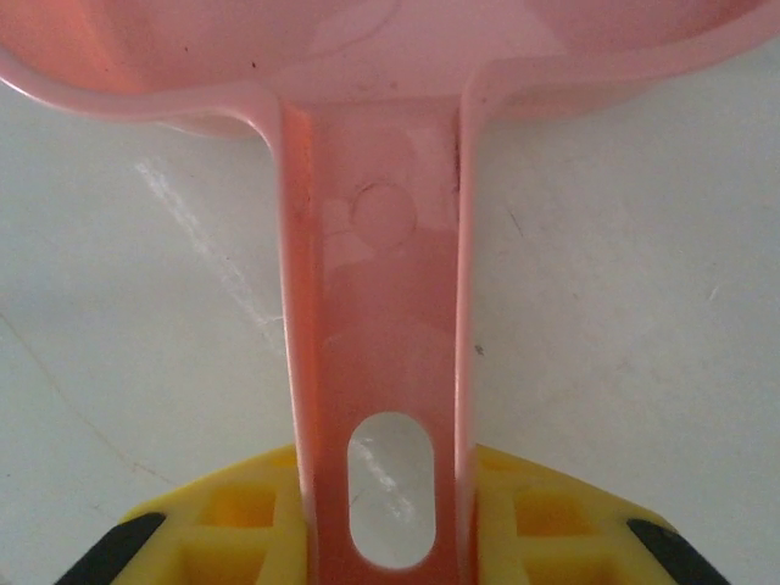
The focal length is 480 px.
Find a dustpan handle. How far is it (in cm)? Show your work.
Pixel: (374, 201)
Endpoints: (288, 344), (466, 342)
Size in pixels = sqrt((466 - 288)^2 + (344 - 342)^2) = 178 px
True size ≈ 2.5 cm
Distance from the camera = focal length * true size / size in pixels = 480 * 2.5 / 178 = 6.7 cm
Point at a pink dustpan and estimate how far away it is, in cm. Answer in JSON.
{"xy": [378, 347], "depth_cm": 7.2}
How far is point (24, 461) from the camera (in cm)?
12.1
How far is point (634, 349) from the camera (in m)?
0.105
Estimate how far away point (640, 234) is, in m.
0.100
